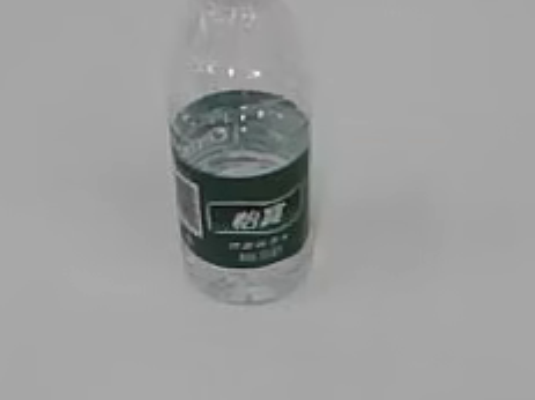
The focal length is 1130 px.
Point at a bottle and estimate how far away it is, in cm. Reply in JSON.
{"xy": [237, 112], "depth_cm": 45.5}
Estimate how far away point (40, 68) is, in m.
0.642
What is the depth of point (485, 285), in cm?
53.8
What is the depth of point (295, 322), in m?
0.518
